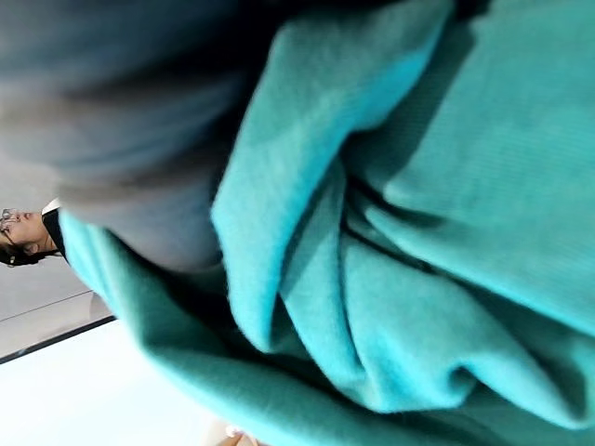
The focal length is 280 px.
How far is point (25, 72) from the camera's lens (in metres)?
0.042

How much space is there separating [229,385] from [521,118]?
7.9 cm

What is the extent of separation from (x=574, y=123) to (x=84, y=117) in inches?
3.10

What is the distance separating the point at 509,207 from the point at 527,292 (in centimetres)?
1.5

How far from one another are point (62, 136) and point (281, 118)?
4.1 cm

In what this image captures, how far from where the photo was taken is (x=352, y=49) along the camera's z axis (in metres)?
0.045

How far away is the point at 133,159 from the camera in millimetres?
56

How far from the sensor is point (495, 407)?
2.49 inches

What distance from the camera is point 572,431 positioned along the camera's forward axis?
0.198 ft

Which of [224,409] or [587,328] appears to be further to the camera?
[224,409]

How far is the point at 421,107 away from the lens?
0.050m

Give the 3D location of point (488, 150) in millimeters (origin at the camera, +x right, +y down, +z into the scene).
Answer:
(34, -14, 47)

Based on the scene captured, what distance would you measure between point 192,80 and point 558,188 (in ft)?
0.205

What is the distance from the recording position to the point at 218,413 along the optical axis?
0.226ft

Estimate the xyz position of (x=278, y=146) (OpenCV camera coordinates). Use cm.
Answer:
(-0.2, -1.5, 4.8)

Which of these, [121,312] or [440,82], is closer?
[440,82]

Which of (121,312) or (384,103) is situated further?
(121,312)

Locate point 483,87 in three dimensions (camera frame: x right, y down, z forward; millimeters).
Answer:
(32, -24, 46)

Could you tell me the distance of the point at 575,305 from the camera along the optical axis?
0.144ft

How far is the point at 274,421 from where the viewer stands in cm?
6.6
